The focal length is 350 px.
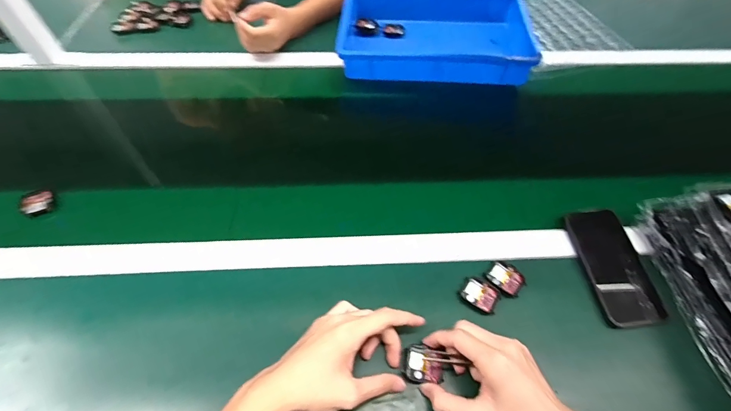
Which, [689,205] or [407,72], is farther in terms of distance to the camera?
[407,72]

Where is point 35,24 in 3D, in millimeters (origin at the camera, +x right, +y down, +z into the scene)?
(-593, -326, 666)

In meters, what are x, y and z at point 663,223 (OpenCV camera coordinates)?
(0.383, 0.023, 0.440)

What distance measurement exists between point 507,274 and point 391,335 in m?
0.173

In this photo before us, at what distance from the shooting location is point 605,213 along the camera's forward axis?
18.89 inches

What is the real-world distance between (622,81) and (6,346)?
109.7 cm

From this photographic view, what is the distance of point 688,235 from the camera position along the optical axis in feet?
1.349

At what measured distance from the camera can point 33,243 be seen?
49.6cm

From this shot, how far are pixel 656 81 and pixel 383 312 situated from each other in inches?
28.64

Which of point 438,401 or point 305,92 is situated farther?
point 305,92

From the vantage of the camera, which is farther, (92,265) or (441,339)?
(92,265)

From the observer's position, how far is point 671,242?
16.89 inches

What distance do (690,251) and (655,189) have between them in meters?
0.104

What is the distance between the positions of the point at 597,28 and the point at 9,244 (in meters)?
1.150

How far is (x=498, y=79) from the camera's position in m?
0.640

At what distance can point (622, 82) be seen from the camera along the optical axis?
74.7 centimetres

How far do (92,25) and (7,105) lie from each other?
1.352 ft

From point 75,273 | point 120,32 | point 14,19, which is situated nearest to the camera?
point 75,273

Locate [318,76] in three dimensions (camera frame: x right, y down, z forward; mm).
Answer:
(-106, -294, 821)

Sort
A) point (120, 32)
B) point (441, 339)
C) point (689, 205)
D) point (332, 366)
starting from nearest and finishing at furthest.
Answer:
1. point (332, 366)
2. point (441, 339)
3. point (689, 205)
4. point (120, 32)

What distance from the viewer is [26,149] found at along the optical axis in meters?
1.010

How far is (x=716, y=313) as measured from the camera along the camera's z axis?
0.377 m

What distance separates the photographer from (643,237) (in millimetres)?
466
